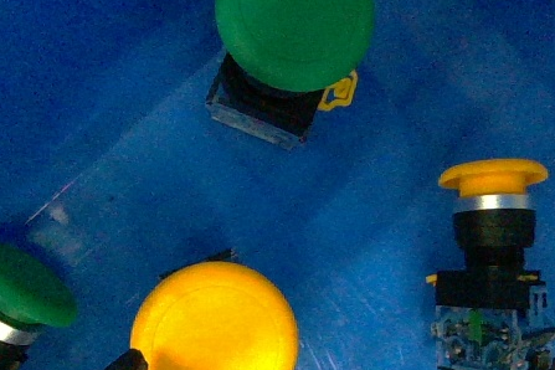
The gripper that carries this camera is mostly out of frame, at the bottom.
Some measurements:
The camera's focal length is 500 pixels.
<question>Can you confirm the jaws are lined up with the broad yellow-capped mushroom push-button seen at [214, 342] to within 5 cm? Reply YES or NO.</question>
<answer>YES</answer>
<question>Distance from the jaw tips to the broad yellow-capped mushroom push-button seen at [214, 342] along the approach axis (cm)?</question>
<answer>0.8</answer>
